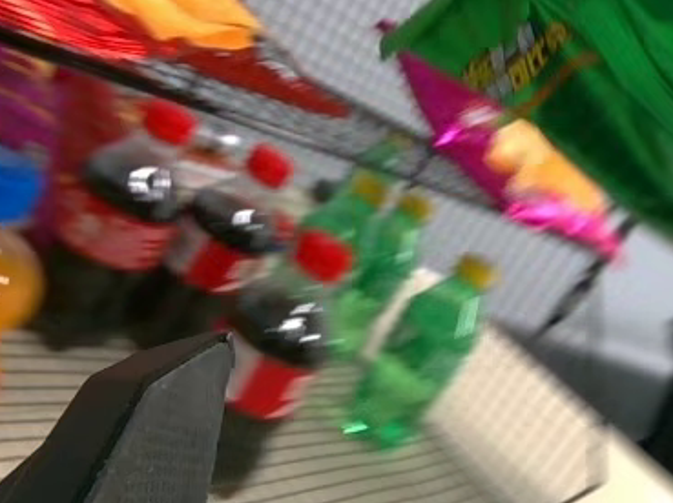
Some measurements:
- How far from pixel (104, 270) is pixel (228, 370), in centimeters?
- About 31.2 cm apart.
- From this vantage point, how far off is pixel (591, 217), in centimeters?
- The depth is 44.5 cm.
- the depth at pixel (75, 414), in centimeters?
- Roughly 7.3 cm.
